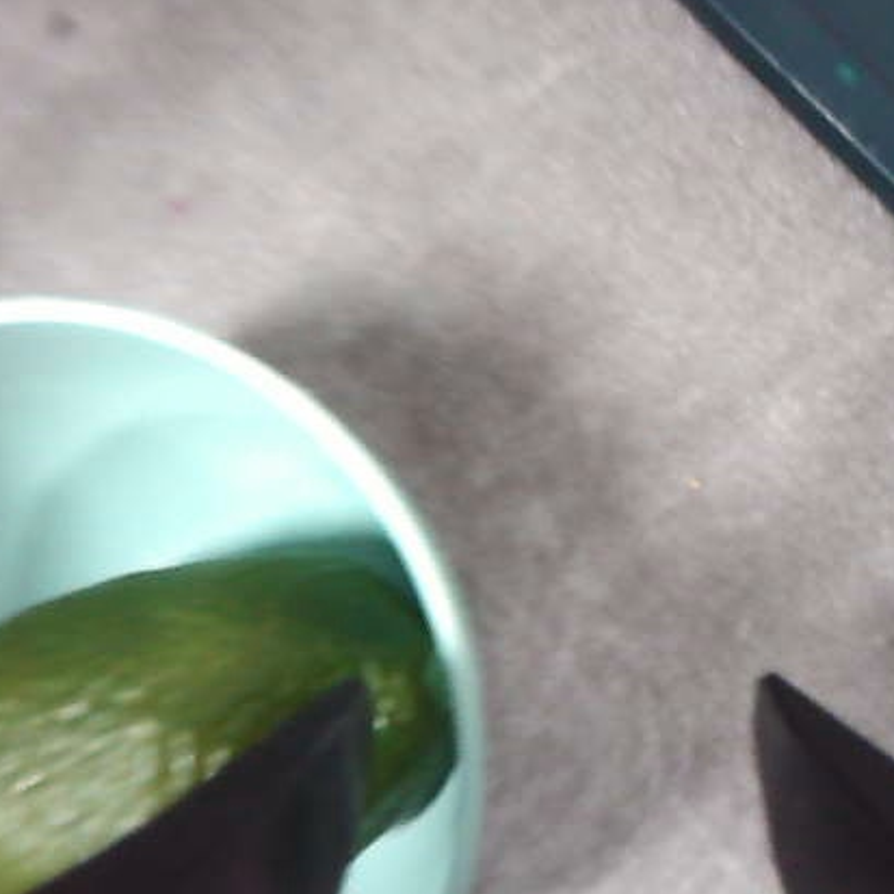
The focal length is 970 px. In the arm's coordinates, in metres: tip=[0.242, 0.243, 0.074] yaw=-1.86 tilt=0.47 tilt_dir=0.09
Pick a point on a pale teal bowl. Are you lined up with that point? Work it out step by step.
Pale teal bowl: pixel (50, 447)
Spot straight below the gripper: (611, 661)
Gap right in the image ≈ -0.093 m
Gap up in the image ≈ 0.036 m
Image right, in the arm's axes = (cos(yaw), sin(yaw)) = (cos(-1.86), sin(-1.86)) = (-0.285, -0.958)
Image up, in the arm's axes = (-sin(yaw), cos(yaw)) = (0.958, -0.285)
Move = gap right · image right + gap up · image up = -0.093 · (-0.285, -0.958) + 0.036 · (0.958, -0.285) = (0.061, 0.079) m
Target = tip + move = (0.242, 0.243) + (0.061, 0.079) = (0.303, 0.322) m
Length of the move = √(0.061² + 0.079²) = 0.100 m
Lined up (within 0.02 m)? 0.100 ≥ 0.02, so no
